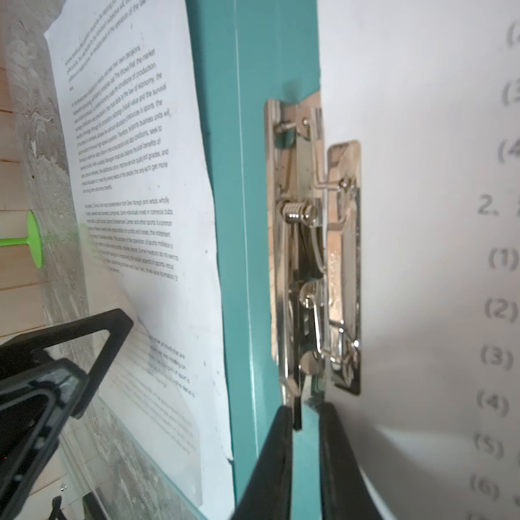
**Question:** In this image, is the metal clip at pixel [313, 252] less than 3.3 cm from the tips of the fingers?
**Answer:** Nope.

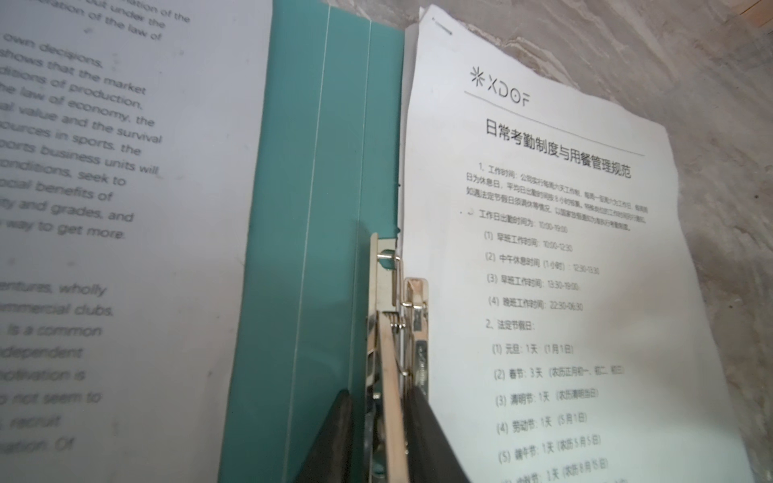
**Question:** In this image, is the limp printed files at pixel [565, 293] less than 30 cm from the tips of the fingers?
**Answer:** Yep.

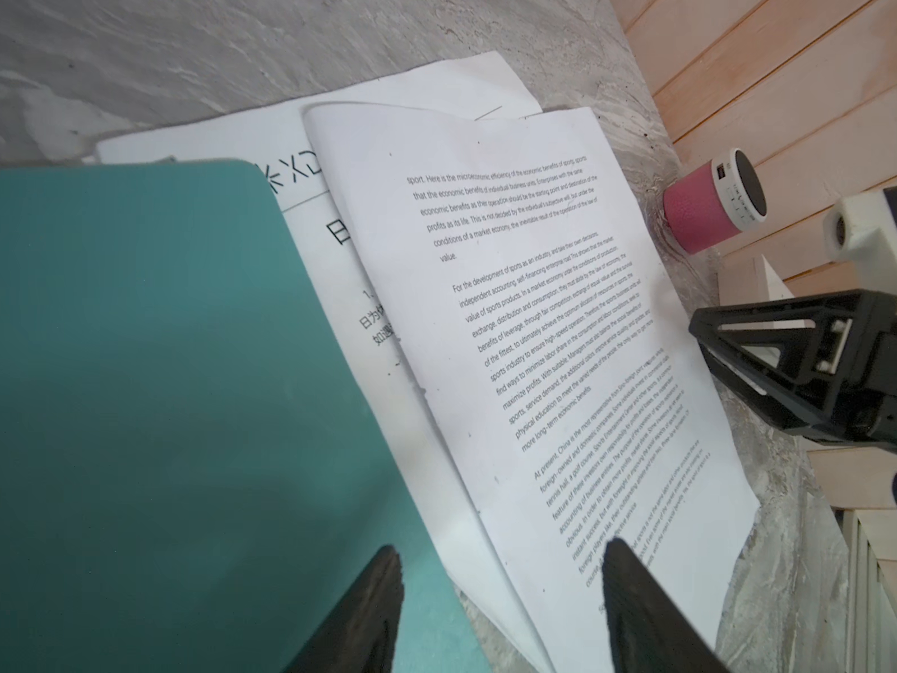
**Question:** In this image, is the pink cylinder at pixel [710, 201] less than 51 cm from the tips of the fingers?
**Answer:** Yep.

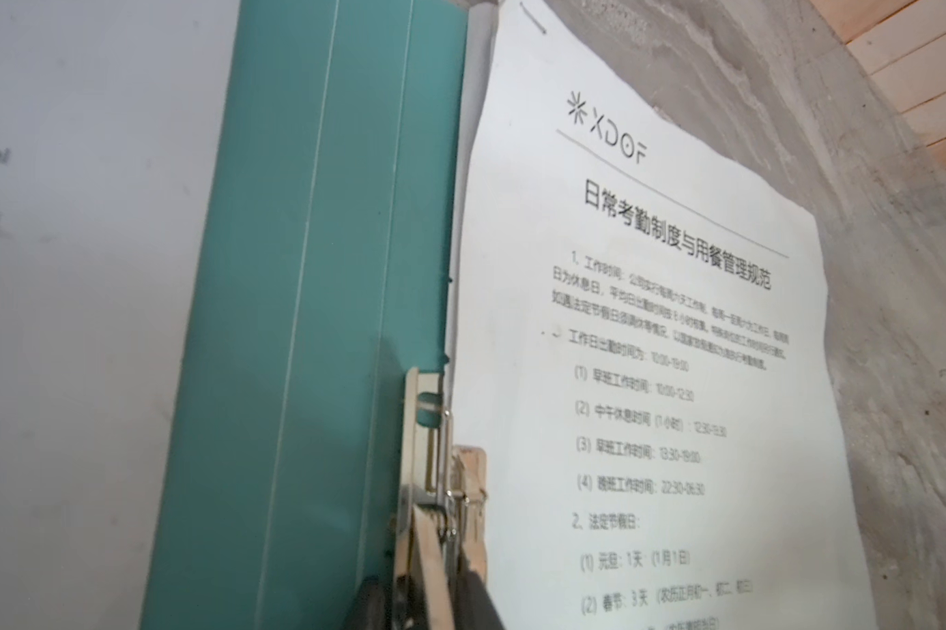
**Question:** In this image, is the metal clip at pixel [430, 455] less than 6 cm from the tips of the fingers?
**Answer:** Yep.

